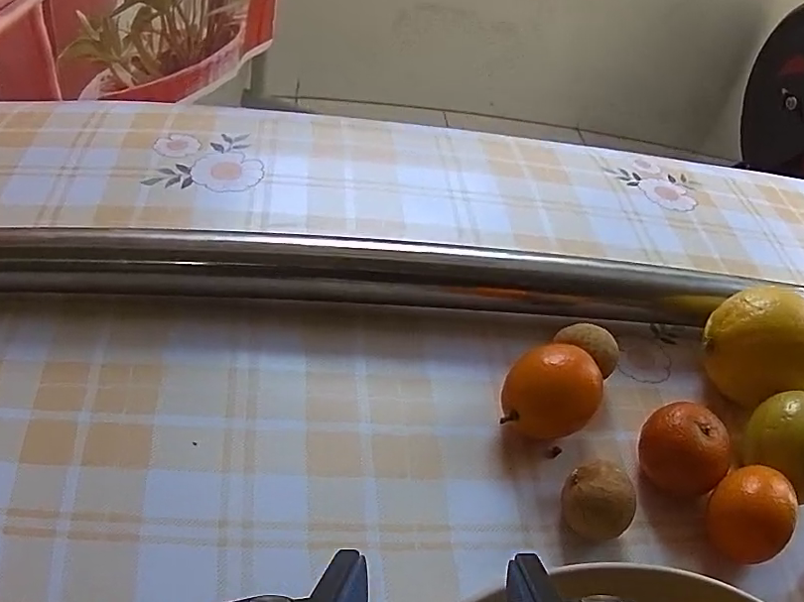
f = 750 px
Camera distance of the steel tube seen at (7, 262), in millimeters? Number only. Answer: 270
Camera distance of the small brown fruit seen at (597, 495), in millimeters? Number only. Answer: 251
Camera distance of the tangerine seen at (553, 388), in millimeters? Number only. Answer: 273
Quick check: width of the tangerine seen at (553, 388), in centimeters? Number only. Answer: 4
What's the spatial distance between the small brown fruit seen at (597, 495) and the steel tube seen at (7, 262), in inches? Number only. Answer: 10
